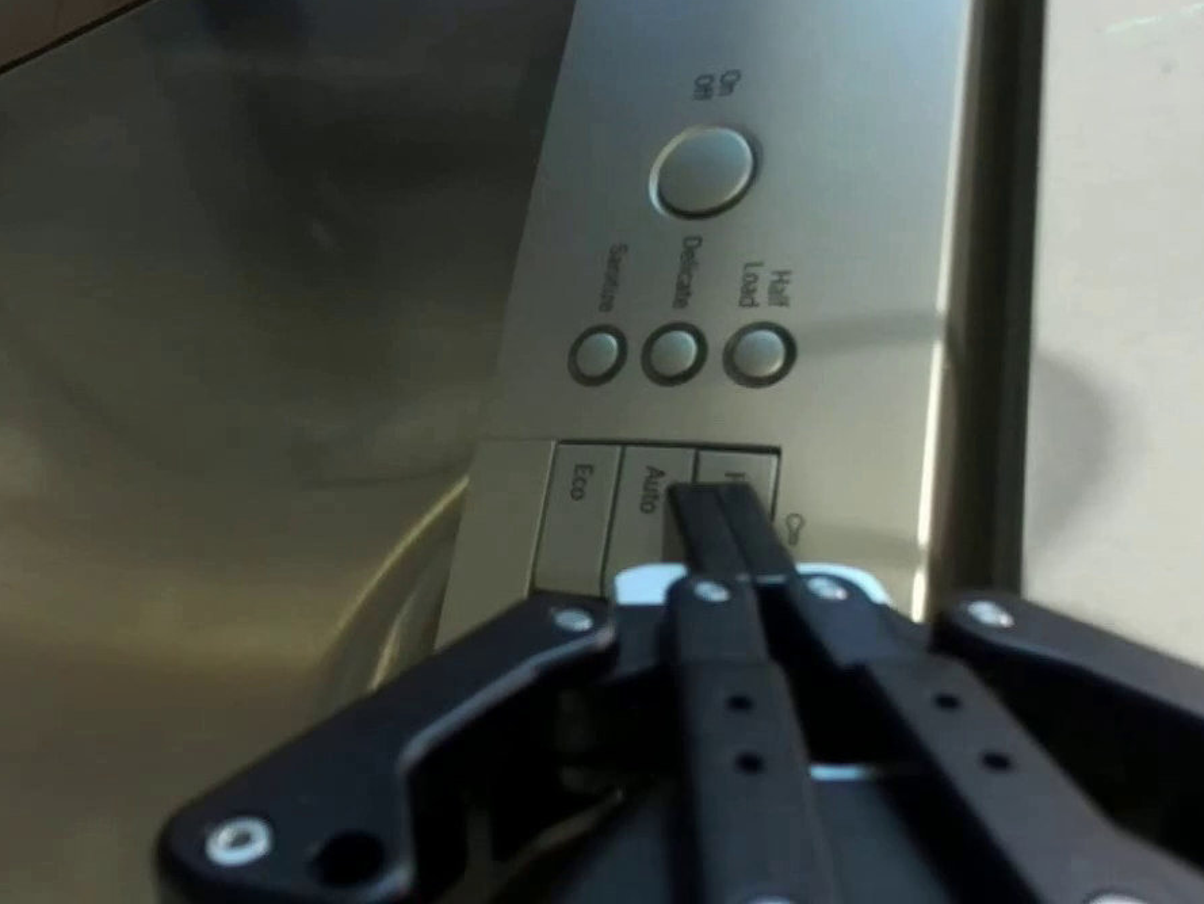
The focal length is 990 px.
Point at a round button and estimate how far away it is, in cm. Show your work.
Location: (700, 176)
Edge pixels: (653, 172), (753, 172)
Size in the image = 753 - 653 = 100 px
Real size: about 2.1 cm
Distance from the camera = focal length * real size / size in the image = 990 * 2.1 / 100 = 20.8 cm
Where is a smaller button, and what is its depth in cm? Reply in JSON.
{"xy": [676, 343], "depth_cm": 19.4}
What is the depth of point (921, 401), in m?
0.170
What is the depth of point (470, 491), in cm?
20.6
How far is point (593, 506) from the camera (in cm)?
19.1
